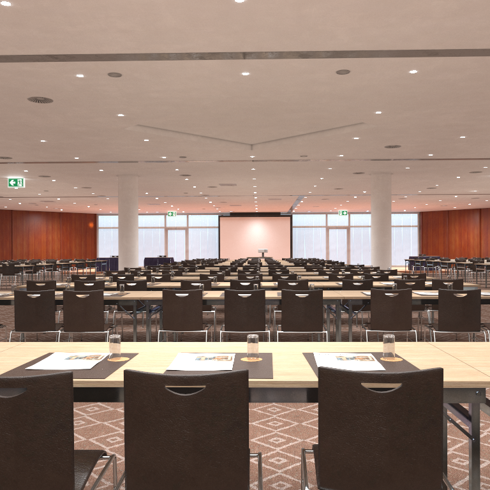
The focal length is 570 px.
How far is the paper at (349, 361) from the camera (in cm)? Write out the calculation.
Endpoints: (315, 362), (380, 363)
Real span ≈ 29.8 cm
Apparent span = √((380 − 315)² + (363 − 362)²) = 65 px
Depth = focal length × real span / apparent span = 570 × 29.8 / 65 = 261.3 cm
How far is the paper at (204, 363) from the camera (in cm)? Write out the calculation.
Endpoints: (172, 362), (233, 362)
Real span ≈ 28.6 cm
Apparent span = 233 − 172 = 61 px
Depth = focal length × real span / apparent span = 570 × 28.6 / 61 = 267.2 cm
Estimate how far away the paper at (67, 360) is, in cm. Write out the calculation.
Endpoints: (26, 368), (108, 353)
Real span ≈ 39.4 cm
Apparent span = √((108 − 26)² + (368 − 353)²) = 83 px
Depth = focal length × real span / apparent span = 570 × 39.4 / 83 = 270.6 cm
